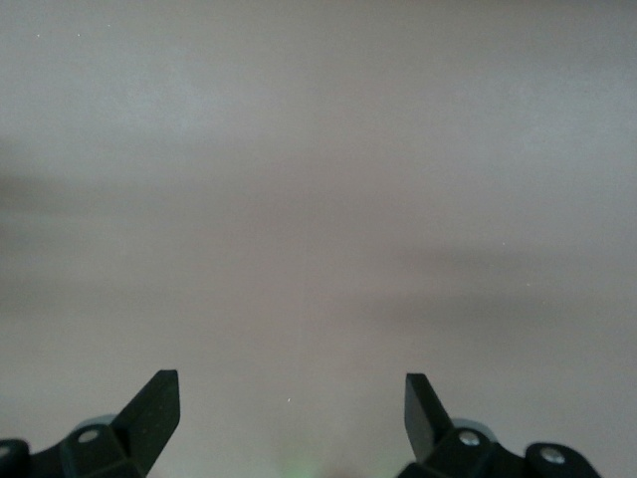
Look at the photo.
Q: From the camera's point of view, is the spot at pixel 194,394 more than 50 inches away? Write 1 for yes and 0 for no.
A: 0
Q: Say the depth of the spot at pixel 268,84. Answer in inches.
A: 21.1
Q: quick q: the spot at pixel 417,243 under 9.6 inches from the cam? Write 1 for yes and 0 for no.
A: 0
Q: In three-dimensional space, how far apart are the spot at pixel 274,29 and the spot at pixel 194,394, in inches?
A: 22.6
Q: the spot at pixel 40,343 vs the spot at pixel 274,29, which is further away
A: spot at pixel 40,343
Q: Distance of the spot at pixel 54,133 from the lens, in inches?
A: 21.7
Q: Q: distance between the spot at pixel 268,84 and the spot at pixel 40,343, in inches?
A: 21.5
